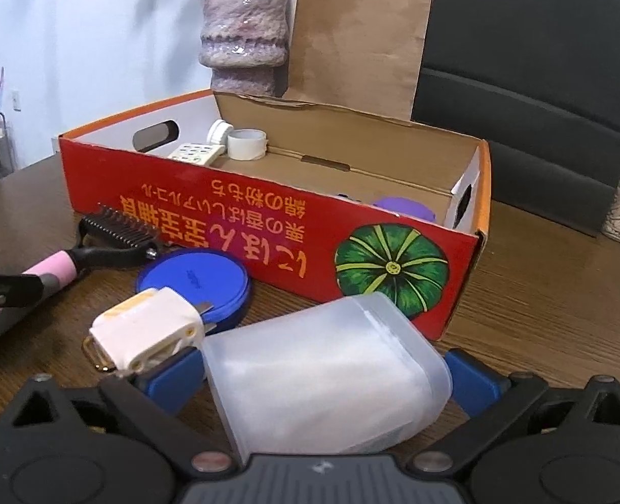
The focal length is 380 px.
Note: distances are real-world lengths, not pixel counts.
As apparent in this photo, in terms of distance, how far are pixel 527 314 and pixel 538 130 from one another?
229 millimetres

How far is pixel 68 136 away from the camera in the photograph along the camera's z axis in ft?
0.873

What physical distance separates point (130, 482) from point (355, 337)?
0.317 feet

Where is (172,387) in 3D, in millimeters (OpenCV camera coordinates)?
(-41, 40, 102)

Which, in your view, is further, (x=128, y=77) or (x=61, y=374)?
(x=128, y=77)

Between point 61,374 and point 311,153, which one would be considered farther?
point 311,153

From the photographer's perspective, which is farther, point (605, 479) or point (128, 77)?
point (128, 77)

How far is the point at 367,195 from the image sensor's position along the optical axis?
0.359 m

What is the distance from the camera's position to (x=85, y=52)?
0.788 metres

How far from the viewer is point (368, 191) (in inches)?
14.50

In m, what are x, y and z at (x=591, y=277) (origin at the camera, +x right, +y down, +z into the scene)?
(0.254, 0.021, 0.271)

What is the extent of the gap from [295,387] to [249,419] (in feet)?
0.060

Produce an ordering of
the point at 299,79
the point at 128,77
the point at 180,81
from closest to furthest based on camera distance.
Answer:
the point at 299,79, the point at 180,81, the point at 128,77

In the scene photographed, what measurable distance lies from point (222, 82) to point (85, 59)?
2.067 feet

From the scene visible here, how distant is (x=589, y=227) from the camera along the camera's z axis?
341 millimetres

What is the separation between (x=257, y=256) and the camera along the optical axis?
0.727ft

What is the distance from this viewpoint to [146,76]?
0.724 m

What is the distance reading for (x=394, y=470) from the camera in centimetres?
5.2

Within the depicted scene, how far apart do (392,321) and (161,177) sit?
167 mm

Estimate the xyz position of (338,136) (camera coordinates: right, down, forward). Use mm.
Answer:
(31, -127, 398)

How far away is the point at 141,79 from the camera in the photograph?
0.736 m

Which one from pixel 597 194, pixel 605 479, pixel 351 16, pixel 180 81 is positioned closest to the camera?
pixel 605 479

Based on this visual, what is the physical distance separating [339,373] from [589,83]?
0.391 m
